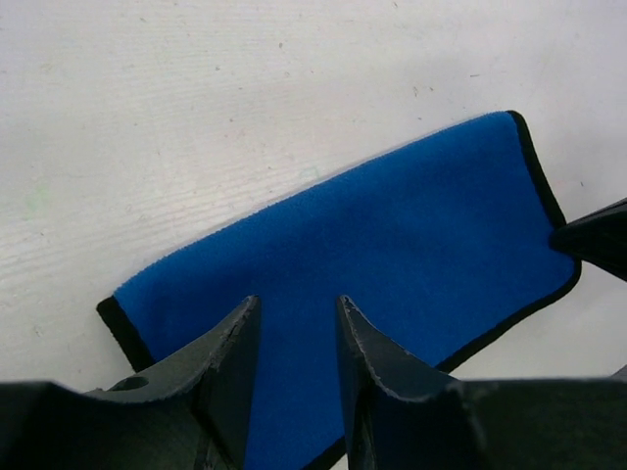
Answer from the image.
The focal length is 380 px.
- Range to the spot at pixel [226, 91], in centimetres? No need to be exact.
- 22 centimetres
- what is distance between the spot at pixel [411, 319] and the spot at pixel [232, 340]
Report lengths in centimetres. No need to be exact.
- 16 centimetres
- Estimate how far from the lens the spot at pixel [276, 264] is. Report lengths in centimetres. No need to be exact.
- 21 centimetres
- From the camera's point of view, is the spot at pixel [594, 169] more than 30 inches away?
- no
